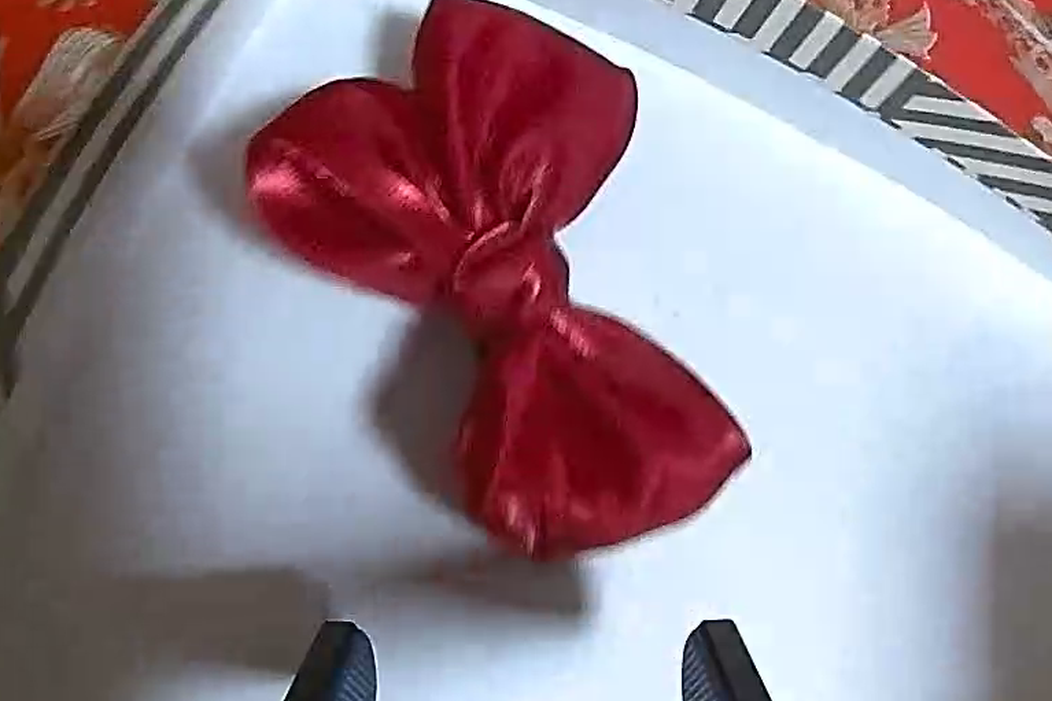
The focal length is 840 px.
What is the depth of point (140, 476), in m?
0.133
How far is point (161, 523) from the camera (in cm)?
13.2
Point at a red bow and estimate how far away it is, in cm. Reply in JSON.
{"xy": [435, 188], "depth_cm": 13.8}
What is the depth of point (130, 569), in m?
0.128
